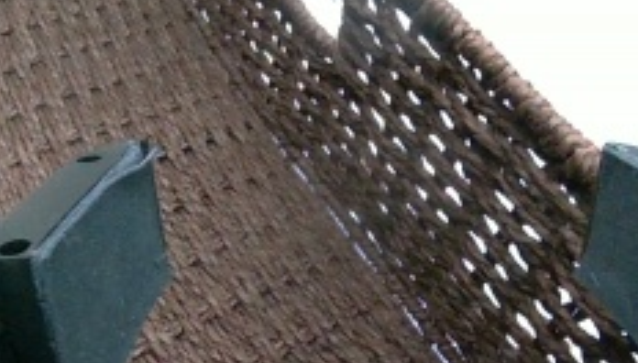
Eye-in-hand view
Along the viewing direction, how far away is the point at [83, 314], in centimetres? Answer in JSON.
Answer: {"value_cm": 8.1}
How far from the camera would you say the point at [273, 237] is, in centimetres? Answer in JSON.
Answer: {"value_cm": 24.9}
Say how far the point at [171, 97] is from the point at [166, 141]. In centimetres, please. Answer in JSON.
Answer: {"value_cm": 2.7}
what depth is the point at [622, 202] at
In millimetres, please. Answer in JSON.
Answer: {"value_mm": 96}
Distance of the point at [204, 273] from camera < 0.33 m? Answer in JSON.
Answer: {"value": true}
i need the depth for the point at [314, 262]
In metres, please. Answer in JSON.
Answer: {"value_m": 0.244}
